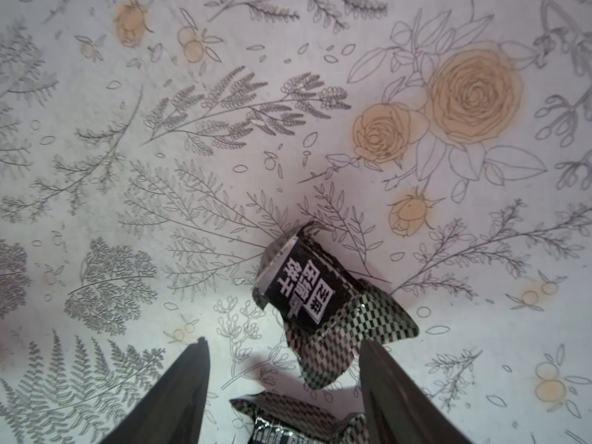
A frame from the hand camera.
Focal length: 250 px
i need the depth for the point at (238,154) It's roughly 0.131 m from the lens.
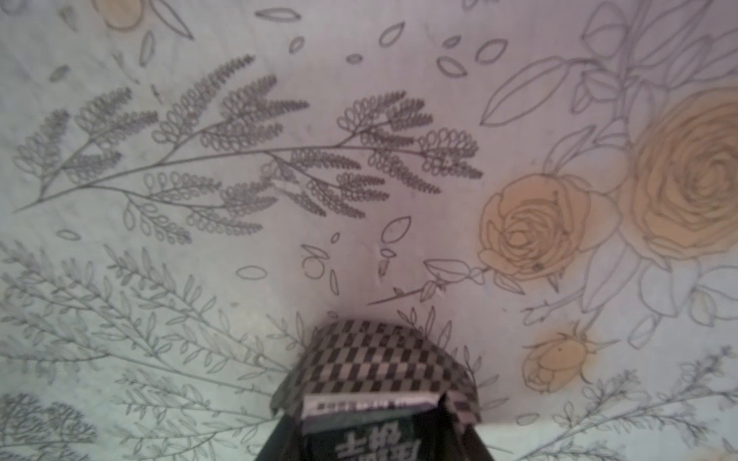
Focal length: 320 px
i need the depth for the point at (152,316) It's roughly 0.088 m from the lens.
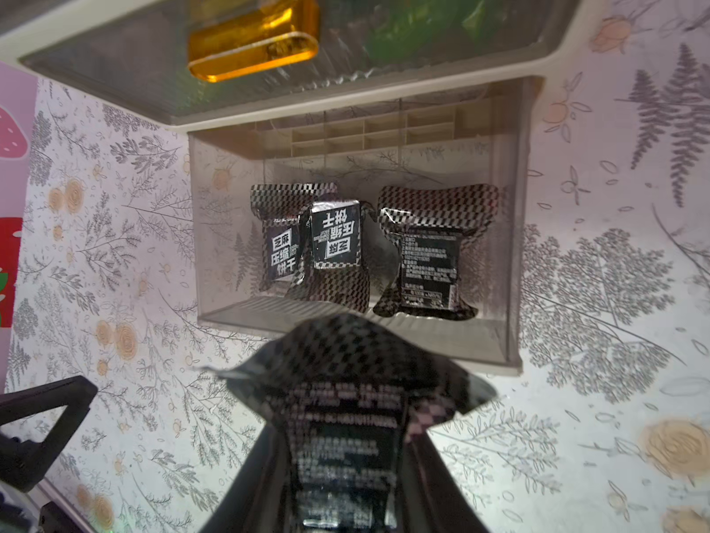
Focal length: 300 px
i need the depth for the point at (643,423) It's roughly 0.174 m from the lens.
